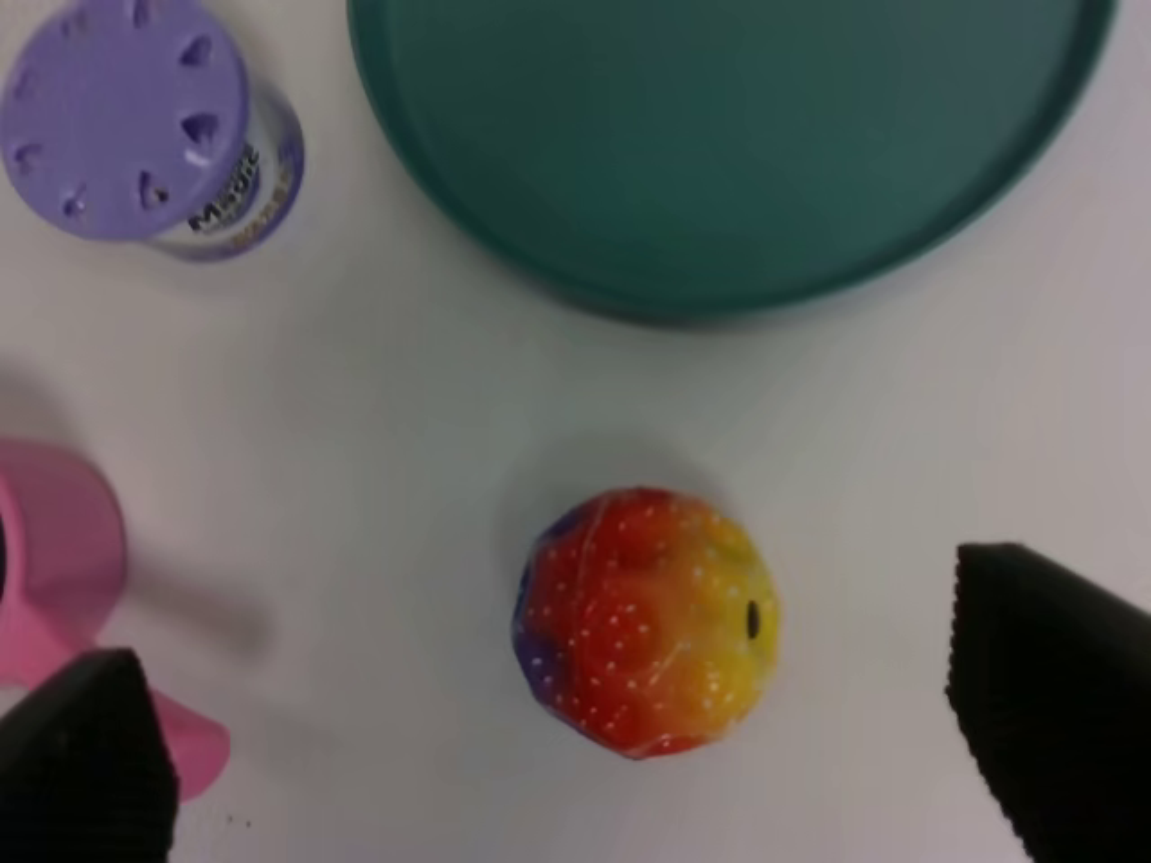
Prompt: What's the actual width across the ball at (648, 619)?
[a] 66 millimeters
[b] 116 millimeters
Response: a

